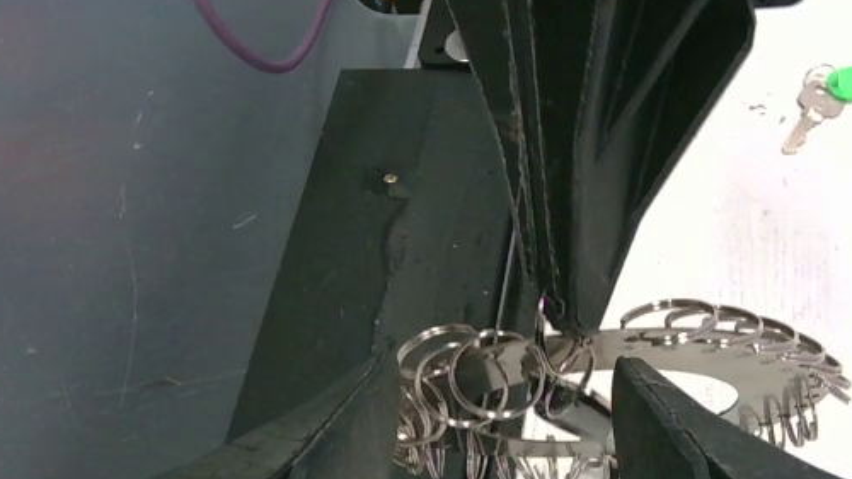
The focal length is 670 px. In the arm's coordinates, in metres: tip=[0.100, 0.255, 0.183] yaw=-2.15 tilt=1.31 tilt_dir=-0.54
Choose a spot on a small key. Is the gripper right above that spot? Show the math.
Small key: pixel (818, 104)
Going straight down, the gripper lands at: (505, 375)
Error right in the image ≈ 0.149 m
Error up in the image ≈ 0.212 m
Image right, in the arm's axes = (cos(yaw), sin(yaw)) = (cos(-2.15), sin(-2.15)) = (-0.547, -0.837)
Image up, in the arm's axes = (-sin(yaw), cos(yaw)) = (0.837, -0.547)
Move = error right × image right + error up × image up = 0.149 × (-0.547, -0.837) + 0.212 × (0.837, -0.547) = (0.096, -0.241) m
Goal = tip + move = (0.100, 0.255) + (0.096, -0.241) = (0.196, 0.014) m
Distance to move = √(0.096² + (-0.241)²) = 0.259 m
Lined up (within 0.02 m)? 0.259 ≥ 0.02, so no
